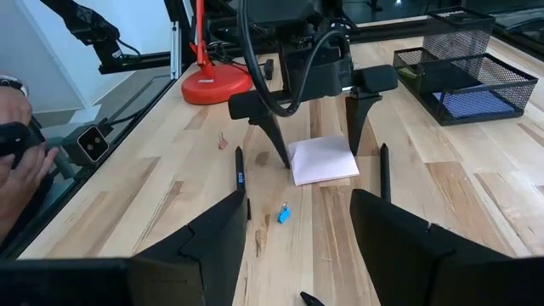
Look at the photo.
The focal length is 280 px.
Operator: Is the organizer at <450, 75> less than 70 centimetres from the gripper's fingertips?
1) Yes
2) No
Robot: 1
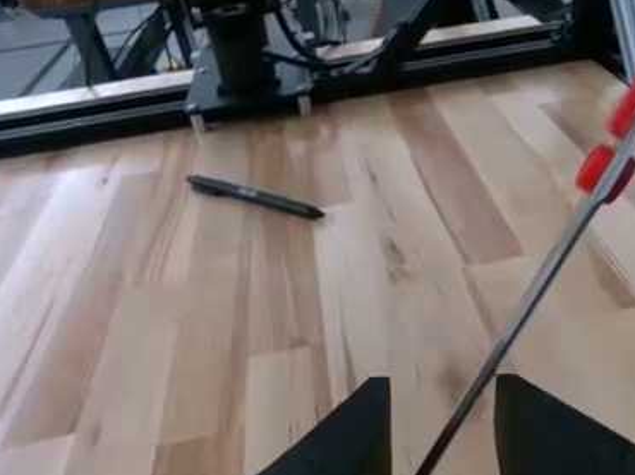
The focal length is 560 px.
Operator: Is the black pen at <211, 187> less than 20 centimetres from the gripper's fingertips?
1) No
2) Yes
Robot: 1
